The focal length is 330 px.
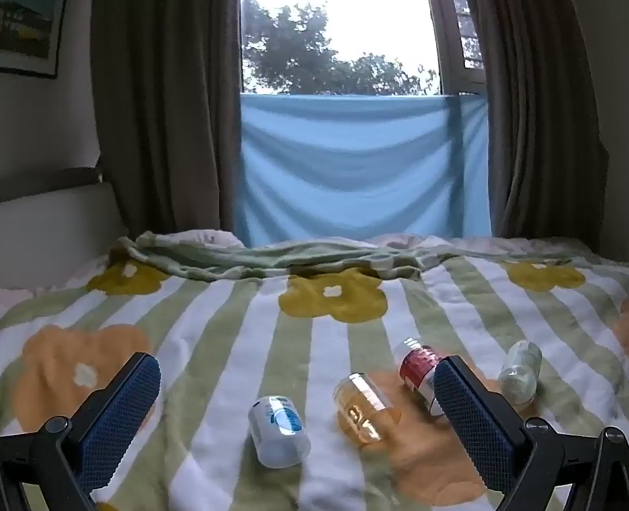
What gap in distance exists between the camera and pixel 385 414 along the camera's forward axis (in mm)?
345

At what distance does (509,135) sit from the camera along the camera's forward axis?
1031 mm

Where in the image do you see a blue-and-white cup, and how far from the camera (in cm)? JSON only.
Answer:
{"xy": [279, 431], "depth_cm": 30.1}

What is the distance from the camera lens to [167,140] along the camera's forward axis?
1012 millimetres

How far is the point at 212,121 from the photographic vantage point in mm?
1040

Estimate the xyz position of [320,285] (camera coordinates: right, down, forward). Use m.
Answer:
(0.014, 0.071, 0.769)

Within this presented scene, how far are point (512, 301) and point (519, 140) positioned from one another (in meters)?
0.755

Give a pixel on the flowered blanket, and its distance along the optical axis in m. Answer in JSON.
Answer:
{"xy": [320, 510], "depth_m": 0.248}

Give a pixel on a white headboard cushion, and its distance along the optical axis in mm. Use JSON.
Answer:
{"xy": [40, 230], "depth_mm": 705}

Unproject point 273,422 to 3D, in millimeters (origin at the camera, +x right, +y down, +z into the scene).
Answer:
(-42, 177, 311)

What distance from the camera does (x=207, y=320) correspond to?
0.607 metres

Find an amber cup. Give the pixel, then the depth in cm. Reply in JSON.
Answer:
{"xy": [365, 407], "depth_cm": 35.3}

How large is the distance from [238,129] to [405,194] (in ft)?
2.292

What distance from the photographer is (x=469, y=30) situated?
1.056 meters

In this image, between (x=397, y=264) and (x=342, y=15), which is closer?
(x=397, y=264)

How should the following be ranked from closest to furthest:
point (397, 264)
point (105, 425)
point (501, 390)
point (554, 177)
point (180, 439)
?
point (105, 425), point (180, 439), point (501, 390), point (397, 264), point (554, 177)

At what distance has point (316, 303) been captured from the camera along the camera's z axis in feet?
2.270

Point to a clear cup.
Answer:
[520,373]

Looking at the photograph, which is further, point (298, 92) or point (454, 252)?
point (298, 92)

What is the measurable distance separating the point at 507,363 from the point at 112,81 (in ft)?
4.842

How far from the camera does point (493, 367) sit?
1.455 ft

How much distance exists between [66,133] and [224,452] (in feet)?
4.288

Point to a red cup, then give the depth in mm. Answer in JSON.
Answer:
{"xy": [418, 368], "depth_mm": 409}
